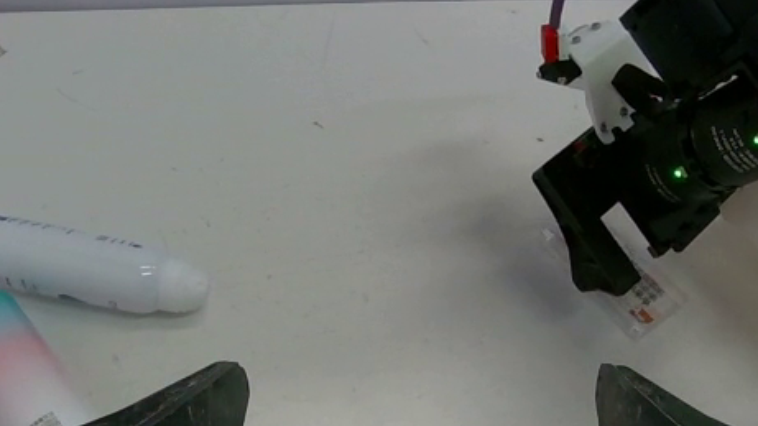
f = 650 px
1. If the photo were flipped upside down, which of the white tube at (68, 262) or the pink tube at (2, 365) would end up nearer the top edge?
1. the white tube 2. the pink tube
2
2. In the camera image, if the gripper moves a little to the right, is it moving away from or toward the white tube at (68, 262)?
1. toward 2. away from
2
3. Swiping the white tube at (68, 262) away from the gripper: right or left, from the camera's view?
1. right 2. left
2
